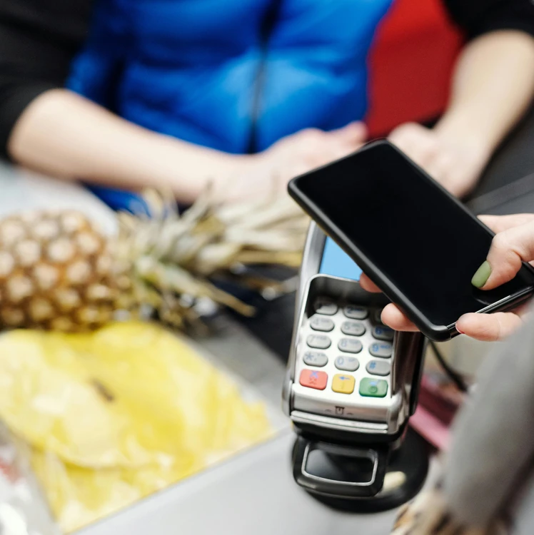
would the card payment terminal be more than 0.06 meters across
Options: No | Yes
Yes
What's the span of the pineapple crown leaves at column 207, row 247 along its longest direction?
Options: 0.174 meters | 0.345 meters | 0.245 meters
0.174 meters
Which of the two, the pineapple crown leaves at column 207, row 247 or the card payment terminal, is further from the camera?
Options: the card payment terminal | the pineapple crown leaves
the pineapple crown leaves
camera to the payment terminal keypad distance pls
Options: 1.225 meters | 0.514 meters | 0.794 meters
0.514 meters
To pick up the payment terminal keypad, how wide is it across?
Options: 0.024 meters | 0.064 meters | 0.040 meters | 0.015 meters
0.064 meters
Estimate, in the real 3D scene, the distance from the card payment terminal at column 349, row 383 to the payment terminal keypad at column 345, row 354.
0.020 meters
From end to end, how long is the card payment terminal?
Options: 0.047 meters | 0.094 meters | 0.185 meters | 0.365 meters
0.185 meters
